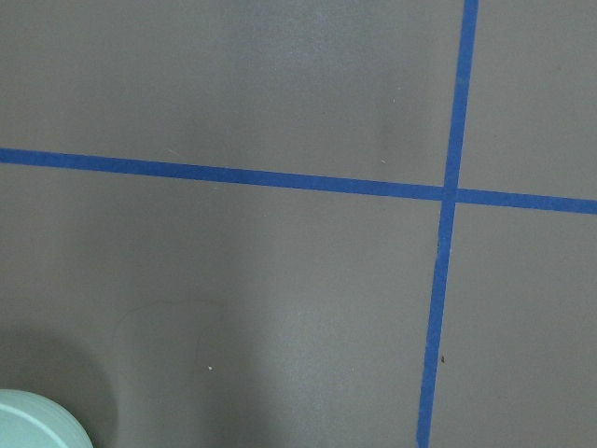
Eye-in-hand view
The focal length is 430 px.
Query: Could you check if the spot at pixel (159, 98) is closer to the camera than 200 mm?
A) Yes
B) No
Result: B
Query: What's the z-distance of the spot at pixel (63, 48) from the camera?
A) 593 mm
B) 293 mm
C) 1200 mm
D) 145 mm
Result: B
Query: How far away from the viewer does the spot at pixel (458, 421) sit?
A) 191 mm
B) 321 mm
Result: B
